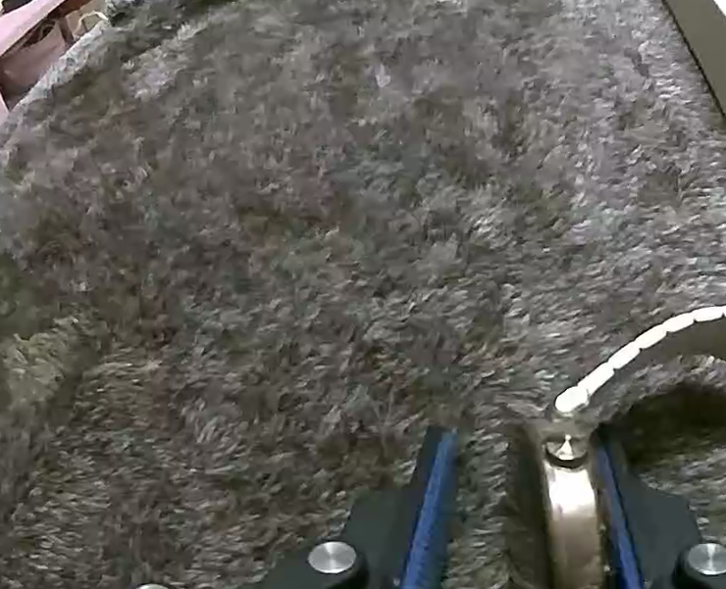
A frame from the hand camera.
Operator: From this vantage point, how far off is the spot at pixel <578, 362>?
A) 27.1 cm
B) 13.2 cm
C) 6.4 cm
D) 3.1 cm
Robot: B
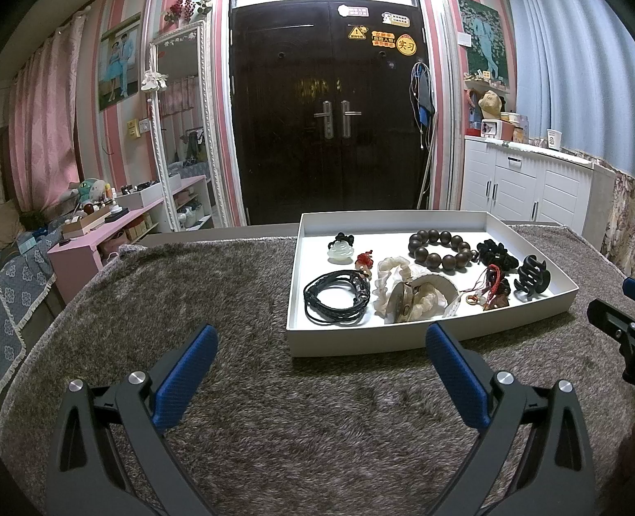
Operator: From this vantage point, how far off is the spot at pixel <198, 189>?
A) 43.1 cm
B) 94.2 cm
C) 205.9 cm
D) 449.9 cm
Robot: C
